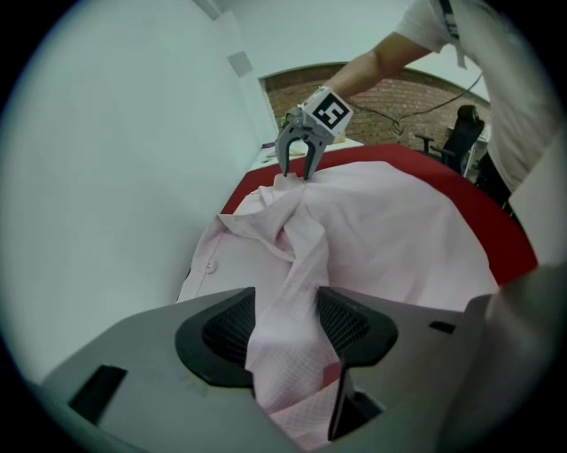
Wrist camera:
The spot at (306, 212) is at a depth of 0.245 meters.
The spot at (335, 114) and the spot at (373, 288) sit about 0.288 meters from each other.
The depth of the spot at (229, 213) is 0.381 meters.
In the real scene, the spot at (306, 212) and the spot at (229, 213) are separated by 0.249 meters, point to point.
